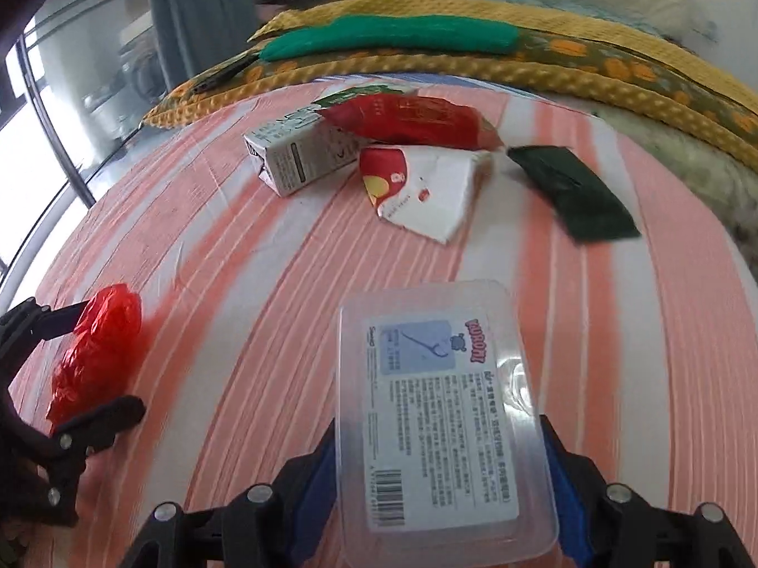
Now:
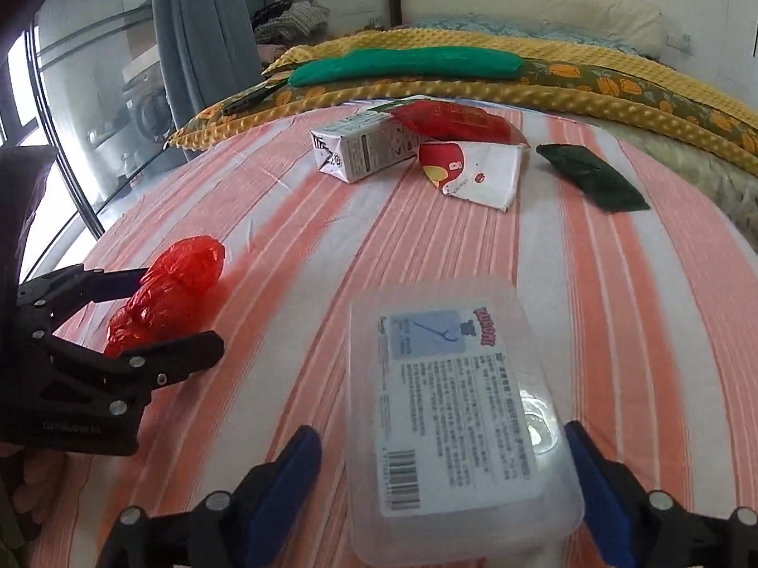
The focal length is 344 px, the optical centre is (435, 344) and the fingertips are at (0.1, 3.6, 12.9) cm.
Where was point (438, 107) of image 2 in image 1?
[381, 104]
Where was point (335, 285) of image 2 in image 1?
[240, 344]
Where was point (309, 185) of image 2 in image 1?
[244, 197]
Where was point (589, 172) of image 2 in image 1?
[569, 187]
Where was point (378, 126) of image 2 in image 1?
[311, 129]
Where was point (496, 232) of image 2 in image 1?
[427, 274]
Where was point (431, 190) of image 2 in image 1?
[366, 209]
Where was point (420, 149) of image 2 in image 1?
[361, 154]
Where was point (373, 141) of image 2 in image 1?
[306, 148]
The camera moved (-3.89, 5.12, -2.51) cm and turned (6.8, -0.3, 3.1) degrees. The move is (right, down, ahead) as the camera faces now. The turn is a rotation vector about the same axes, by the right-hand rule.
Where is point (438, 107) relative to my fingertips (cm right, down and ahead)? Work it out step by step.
Match in image 1: (381, 104)
Lens distortion: too large to triangulate
Depth by eye ≈ 20.2 cm
Right of the camera ≈ 0.2 cm
Down from the camera ≈ -16.8 cm
From the fingertips = (right, down, depth) − fingertips = (0.2, -16.8, 20.2) − (0.1, 3.6, 12.9) = (0.1, -20.4, 7.3) cm
Would closing now pinch that exact spot? no
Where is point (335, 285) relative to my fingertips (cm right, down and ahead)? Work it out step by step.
Match in image 1: (240, 344)
Lens distortion: significant, but it mostly cancels in the depth
With the camera's turn undone = (240, 344) rotated by (-6.8, 0.3, -3.1) degrees = (242, 396)
Shift in y = 396 − 285 = 111 px
Pixels from centre = 396 − 344 = 52 px
Depth = (focal length × move down − pixels from centre × move ahead) ÷ shift = (344 × 5.12 − 52 × (-2.51)) ÷ 111 = (1761.28 − (-130.52)) ÷ 111 = 1891.8 ÷ 111 = 17.0 cm
Right of the camera ≈ -5.2 cm
Down from the camera ≈ -3.0 cm
From the fingertips = (right, down, depth) − fingertips = (-5.2, -3.0, 17.0) − (0.1, 3.6, 12.9) = (-5.3, -6.6, 4.1) cm
Would closing now pinch that exact spot? no
